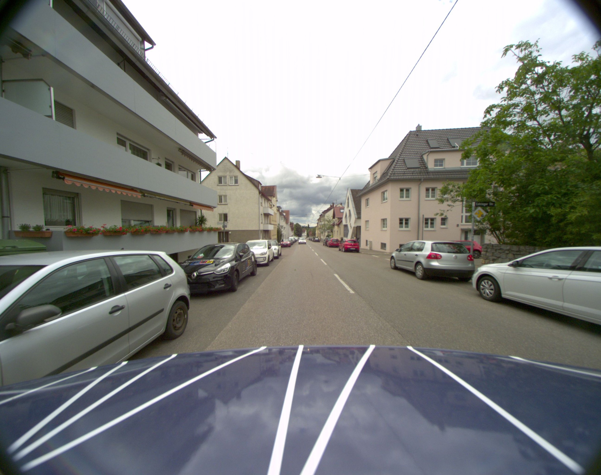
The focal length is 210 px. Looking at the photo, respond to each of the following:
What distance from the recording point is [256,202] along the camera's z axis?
30.2m

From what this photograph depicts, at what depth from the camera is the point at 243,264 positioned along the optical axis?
737cm

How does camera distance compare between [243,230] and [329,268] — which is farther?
[243,230]

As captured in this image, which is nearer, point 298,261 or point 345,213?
point 298,261

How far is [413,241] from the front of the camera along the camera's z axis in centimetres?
2048

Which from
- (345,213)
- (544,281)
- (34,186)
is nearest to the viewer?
(544,281)

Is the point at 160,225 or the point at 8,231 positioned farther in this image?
the point at 160,225

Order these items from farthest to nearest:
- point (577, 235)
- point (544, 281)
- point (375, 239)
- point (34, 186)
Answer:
1. point (375, 239)
2. point (577, 235)
3. point (34, 186)
4. point (544, 281)

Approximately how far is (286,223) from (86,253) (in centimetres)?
7040

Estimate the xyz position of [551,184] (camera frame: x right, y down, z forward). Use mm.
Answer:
(9713, -2136, 8224)

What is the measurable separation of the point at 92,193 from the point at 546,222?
53.0 feet

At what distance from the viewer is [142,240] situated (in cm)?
808

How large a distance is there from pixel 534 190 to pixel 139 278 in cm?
1212

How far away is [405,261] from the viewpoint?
28.8ft

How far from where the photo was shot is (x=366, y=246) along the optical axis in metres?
28.5

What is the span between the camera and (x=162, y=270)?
3358 millimetres

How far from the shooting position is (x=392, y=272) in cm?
1002

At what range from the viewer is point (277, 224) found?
5120 centimetres

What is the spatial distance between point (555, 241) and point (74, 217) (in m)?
16.5

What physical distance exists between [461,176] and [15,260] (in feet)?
85.8

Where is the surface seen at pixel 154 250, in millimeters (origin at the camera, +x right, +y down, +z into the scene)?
(-6089, 430, 8715)

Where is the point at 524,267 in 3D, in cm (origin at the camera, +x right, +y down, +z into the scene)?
(472, 59, 448)

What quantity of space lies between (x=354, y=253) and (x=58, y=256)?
20588mm
